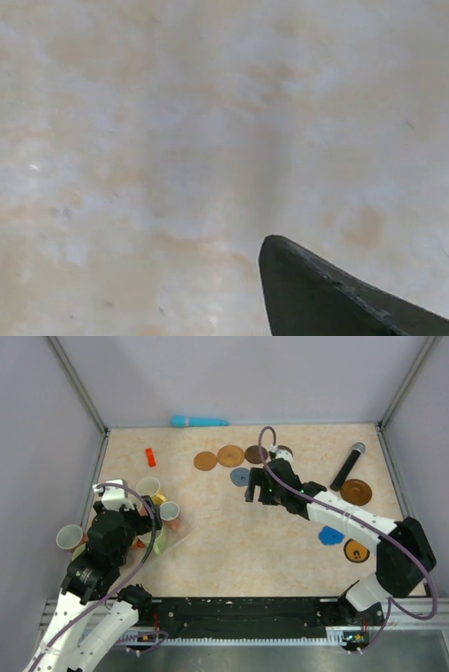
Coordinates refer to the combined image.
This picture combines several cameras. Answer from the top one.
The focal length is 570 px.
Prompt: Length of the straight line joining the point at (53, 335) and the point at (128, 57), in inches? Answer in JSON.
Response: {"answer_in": 5.8}

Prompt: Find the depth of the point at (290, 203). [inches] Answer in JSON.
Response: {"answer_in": 10.3}

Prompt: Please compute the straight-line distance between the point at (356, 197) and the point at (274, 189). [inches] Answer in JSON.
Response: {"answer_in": 1.4}

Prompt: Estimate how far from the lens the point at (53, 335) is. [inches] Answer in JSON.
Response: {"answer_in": 11.2}

